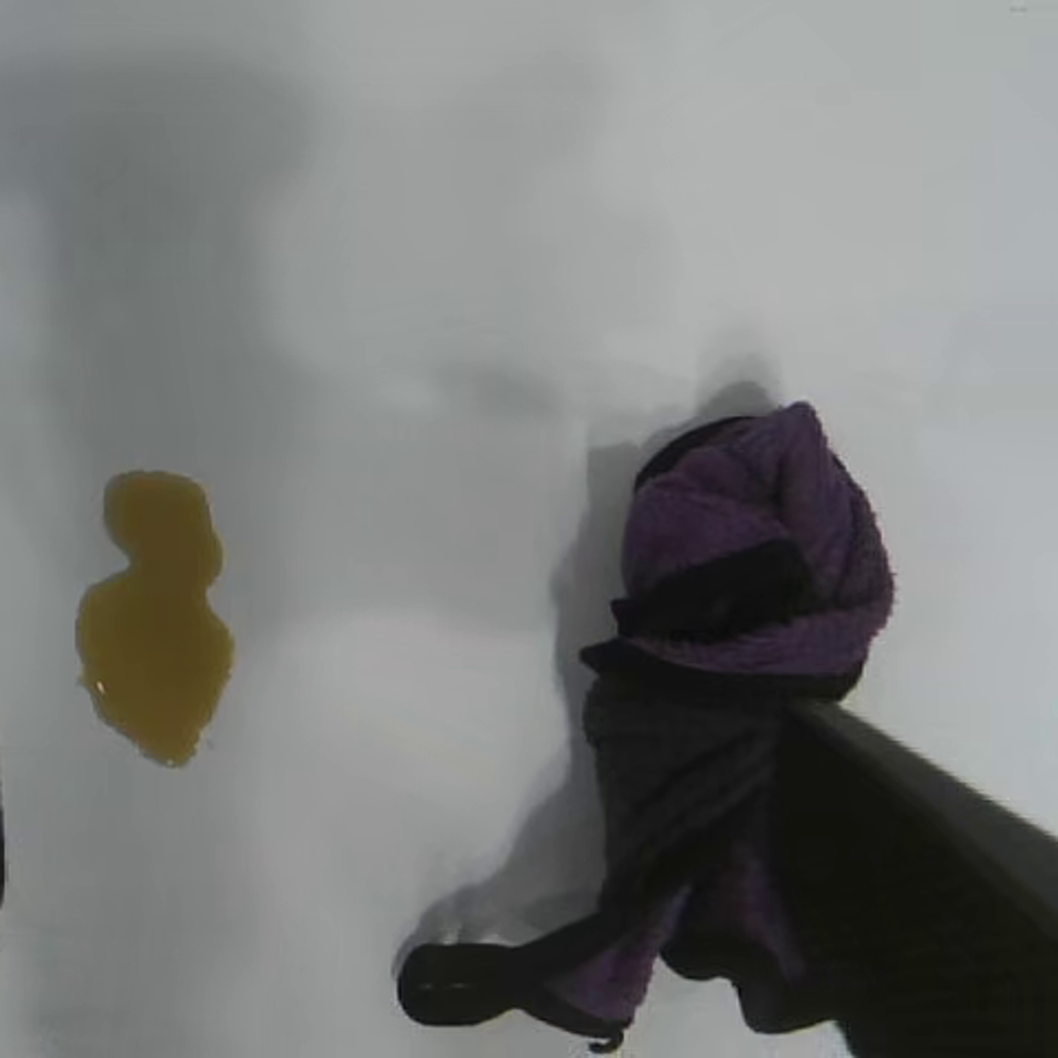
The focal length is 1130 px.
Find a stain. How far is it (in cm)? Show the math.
Position in the image: (153, 644)
Endpoints: (155, 472), (155, 759)
Apparent size = 759 - 472 = 287 px
Real size ≈ 7.2 cm
Depth = focal length · real size / apparent size = 1130 · 7.2 / 287 = 28.3 cm
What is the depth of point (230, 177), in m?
0.277
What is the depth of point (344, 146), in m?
0.268
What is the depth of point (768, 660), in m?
0.205
